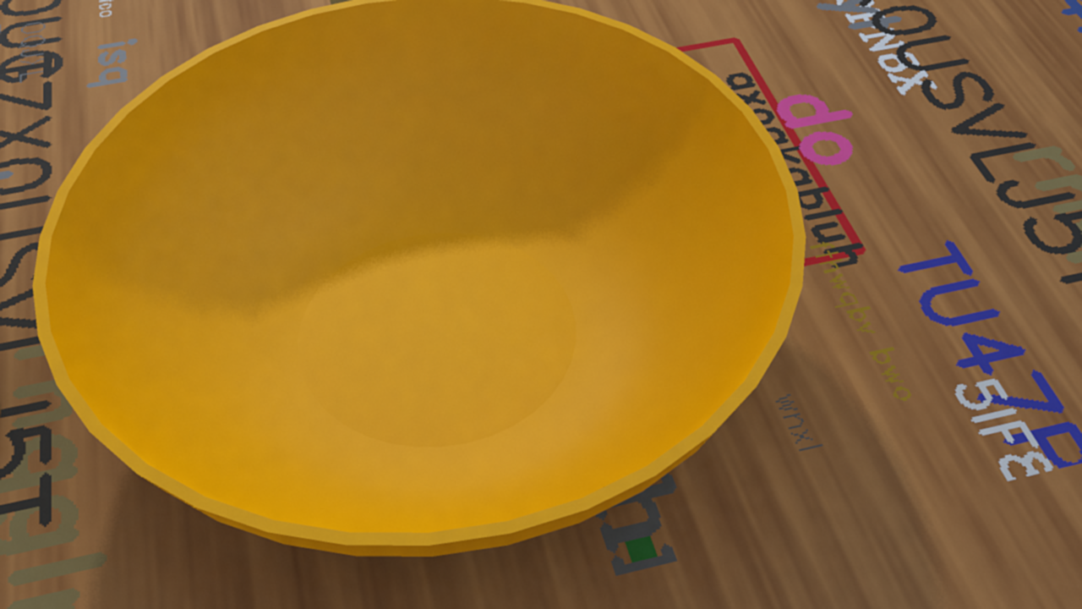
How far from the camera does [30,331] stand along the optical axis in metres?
0.360

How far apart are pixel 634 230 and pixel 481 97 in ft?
0.220

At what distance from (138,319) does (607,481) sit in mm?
134

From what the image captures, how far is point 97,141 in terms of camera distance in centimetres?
33.7

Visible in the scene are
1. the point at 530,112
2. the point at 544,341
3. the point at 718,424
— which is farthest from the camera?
the point at 530,112

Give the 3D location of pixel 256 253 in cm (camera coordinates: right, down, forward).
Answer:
(-8.4, -1.5, 36.6)

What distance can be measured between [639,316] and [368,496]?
9.3 centimetres

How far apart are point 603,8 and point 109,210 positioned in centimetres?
20.5

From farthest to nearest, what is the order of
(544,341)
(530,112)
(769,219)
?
1. (530,112)
2. (544,341)
3. (769,219)

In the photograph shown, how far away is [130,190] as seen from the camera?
1.132ft

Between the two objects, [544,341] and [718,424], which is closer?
[718,424]

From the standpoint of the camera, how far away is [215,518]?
266 millimetres

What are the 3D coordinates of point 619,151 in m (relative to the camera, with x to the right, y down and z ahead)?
(0.024, -0.046, 0.375)

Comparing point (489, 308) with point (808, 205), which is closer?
point (489, 308)

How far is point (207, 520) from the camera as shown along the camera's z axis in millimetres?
317

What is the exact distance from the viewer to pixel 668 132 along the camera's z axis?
0.365 meters

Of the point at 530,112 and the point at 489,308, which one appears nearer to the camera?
the point at 489,308

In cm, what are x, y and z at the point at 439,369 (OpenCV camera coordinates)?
(-2.8, 1.8, 34.4)

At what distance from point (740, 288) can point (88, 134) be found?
0.230m

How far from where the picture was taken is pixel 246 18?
18.07 inches

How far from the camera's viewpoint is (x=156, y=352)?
32.8 cm

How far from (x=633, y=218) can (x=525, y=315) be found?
44 mm

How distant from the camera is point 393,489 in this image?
12.41 inches
